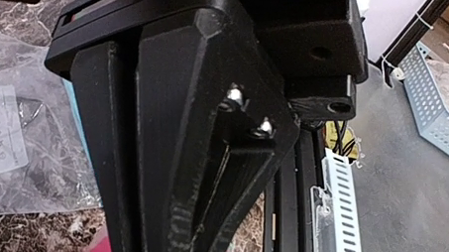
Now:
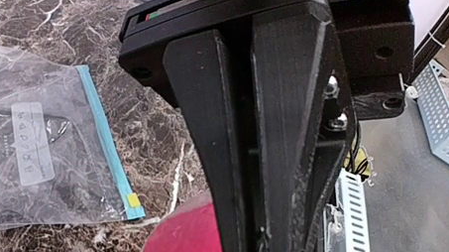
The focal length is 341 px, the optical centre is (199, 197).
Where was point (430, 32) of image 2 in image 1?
[418, 13]
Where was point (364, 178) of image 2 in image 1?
[351, 160]
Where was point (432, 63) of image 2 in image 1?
[419, 44]
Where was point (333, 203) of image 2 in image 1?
[321, 186]
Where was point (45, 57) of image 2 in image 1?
[18, 38]
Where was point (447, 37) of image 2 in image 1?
[435, 18]
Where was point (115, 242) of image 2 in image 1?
[92, 231]
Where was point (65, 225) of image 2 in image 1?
[40, 214]
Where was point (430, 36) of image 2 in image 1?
[418, 17]
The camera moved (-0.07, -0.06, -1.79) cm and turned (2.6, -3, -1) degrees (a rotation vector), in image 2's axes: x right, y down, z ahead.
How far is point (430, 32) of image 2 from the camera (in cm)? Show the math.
In image 1: (418, 13)
Lens distortion: too large to triangulate
Depth by eye ≈ 51.8 cm
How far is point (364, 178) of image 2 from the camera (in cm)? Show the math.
In image 1: (351, 160)
Lens distortion: too large to triangulate
Depth by eye ≈ 43.4 cm
